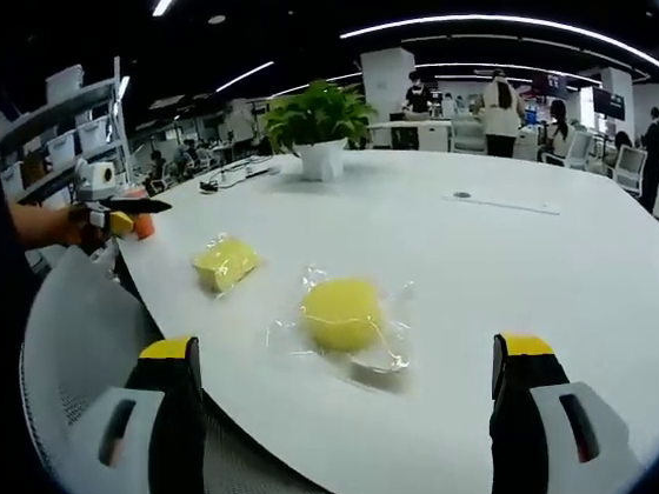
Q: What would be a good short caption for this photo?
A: Wrapped yellow items on an office table
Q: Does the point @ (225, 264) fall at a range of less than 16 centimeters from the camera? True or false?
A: false
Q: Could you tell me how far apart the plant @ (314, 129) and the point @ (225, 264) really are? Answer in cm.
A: about 52.0 centimeters
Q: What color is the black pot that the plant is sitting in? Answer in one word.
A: White
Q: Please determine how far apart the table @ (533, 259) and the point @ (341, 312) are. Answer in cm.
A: about 29.9 centimeters
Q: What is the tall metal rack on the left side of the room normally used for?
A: Storing bins and supplies
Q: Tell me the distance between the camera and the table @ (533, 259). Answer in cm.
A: about 27.9 centimeters
